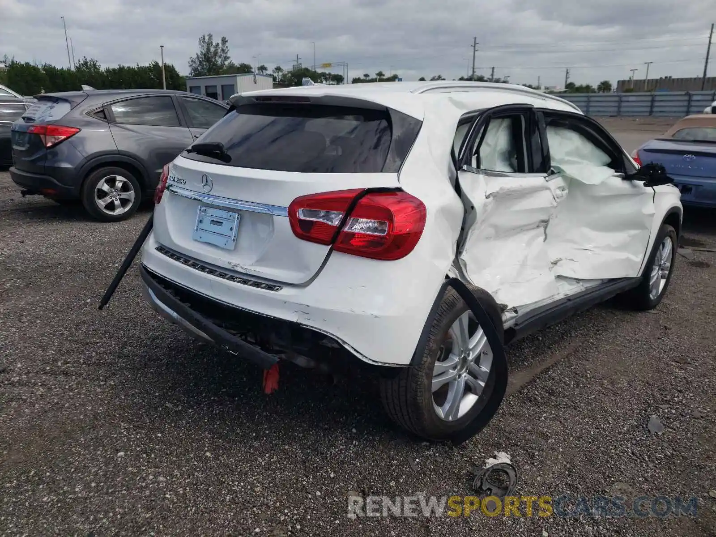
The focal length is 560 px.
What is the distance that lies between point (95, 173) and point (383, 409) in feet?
18.4

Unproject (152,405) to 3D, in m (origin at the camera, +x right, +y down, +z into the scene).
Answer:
(-1.09, 0.73, 3.01)

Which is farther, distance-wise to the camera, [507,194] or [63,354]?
[63,354]

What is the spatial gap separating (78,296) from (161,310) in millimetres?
2118

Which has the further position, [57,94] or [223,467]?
[57,94]

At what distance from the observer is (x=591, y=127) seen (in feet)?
13.3

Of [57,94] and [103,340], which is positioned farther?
[57,94]

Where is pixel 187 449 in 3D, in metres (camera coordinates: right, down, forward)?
(-0.80, 0.85, 2.65)

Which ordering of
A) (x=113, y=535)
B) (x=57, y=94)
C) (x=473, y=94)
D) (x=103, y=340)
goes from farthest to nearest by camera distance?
1. (x=57, y=94)
2. (x=103, y=340)
3. (x=473, y=94)
4. (x=113, y=535)

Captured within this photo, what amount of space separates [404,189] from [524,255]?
122 cm

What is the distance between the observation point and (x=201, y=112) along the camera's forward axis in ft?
26.4

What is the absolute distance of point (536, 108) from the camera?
136 inches

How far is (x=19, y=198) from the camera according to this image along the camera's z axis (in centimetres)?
877

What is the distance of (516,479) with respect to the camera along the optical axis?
2.54 metres

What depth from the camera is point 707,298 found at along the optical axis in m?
5.08

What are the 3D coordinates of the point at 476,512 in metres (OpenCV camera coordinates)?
(0.50, 1.02, 2.37)

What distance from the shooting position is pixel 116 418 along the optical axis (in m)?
2.87

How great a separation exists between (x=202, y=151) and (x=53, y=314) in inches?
84.2

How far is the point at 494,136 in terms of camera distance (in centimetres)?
315

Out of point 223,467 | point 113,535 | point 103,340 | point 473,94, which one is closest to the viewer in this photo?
point 113,535

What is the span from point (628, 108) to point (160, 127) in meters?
48.0

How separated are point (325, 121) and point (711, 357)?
3.13 meters

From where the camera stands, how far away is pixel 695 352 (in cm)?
395
